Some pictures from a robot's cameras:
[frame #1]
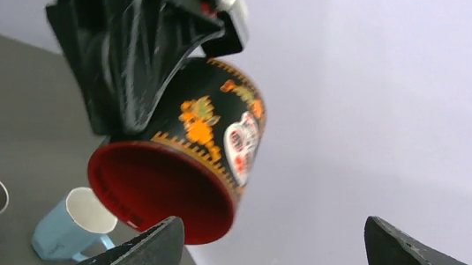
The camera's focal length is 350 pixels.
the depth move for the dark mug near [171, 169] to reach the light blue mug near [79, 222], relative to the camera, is farther
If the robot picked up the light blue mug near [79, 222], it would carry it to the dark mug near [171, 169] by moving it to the right in the frame.
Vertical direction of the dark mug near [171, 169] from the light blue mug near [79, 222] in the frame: up
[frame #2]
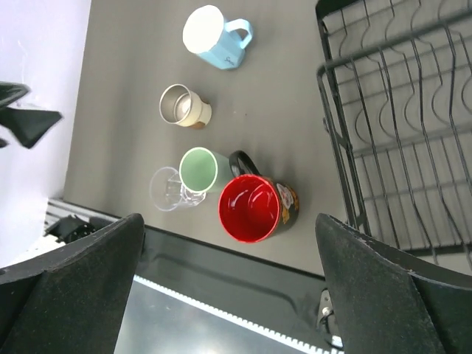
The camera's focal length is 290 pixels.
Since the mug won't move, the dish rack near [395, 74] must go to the left in the image to meet it.
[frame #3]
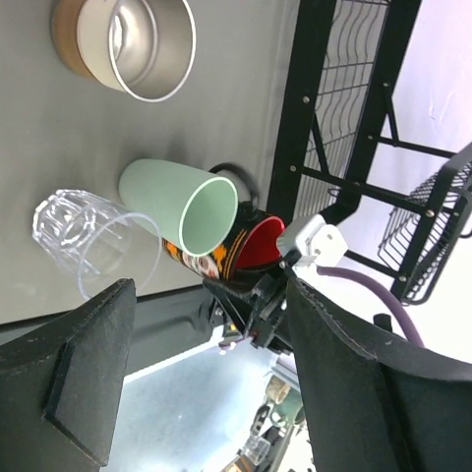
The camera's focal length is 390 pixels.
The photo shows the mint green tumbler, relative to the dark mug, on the left.
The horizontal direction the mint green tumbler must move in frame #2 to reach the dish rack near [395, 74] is right.
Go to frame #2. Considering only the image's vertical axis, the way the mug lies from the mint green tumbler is up.
